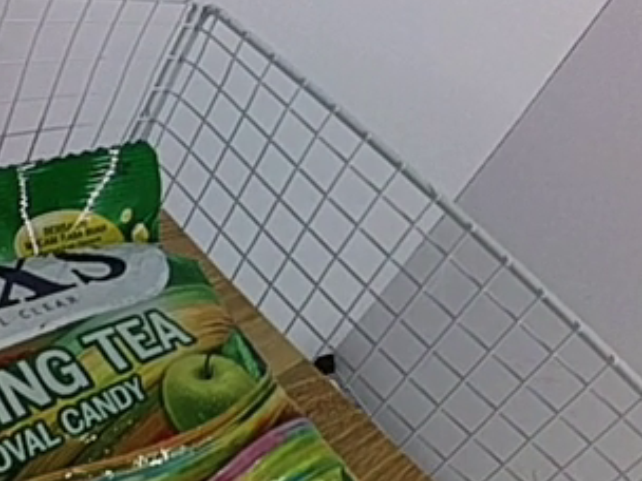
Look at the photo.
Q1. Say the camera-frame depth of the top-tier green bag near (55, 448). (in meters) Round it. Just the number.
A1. 0.13

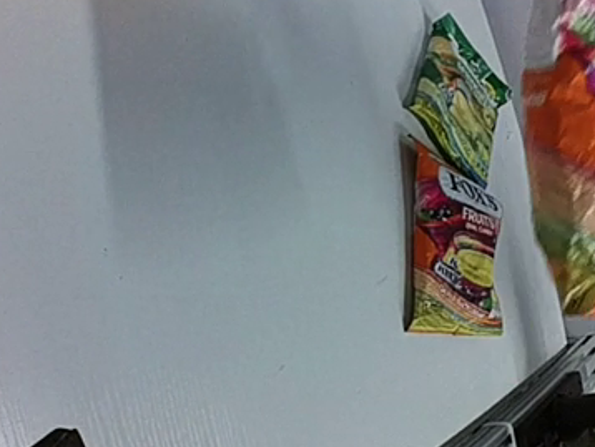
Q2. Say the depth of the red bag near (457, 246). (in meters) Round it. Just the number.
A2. 0.46

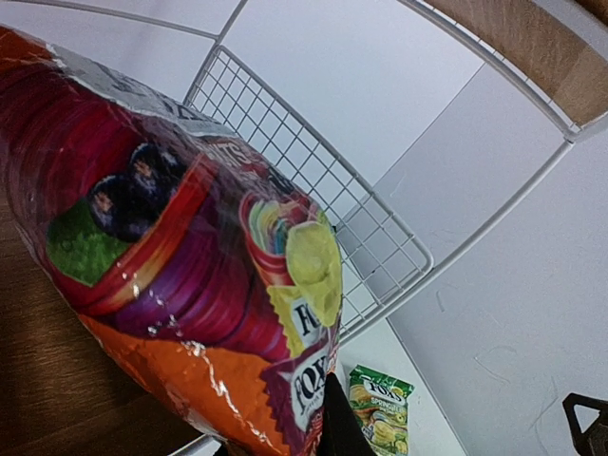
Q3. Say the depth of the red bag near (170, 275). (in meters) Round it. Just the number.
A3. 0.05

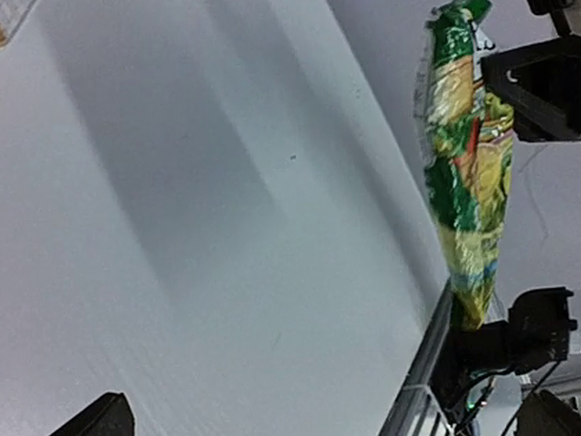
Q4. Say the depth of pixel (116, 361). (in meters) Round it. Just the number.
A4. 0.24

